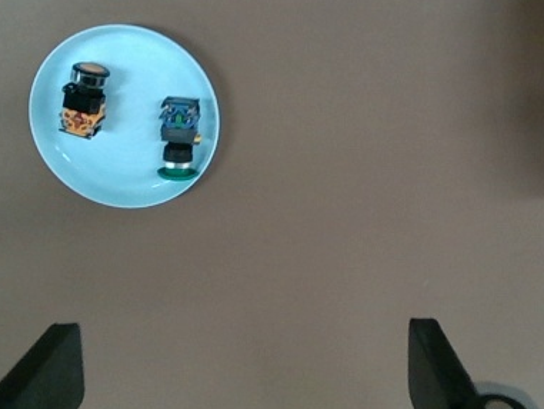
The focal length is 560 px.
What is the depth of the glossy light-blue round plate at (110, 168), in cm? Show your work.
Physical size ≈ 18.6 cm
Edges: (29, 115), (219, 115)
Size in pixels = 219 - 29 = 190 px
Distance = focal length · physical size / size in pixels = 560 · 18.6 / 190 = 54.8 cm
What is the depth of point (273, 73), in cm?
54.5
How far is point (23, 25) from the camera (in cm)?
53.0
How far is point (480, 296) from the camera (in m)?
0.616
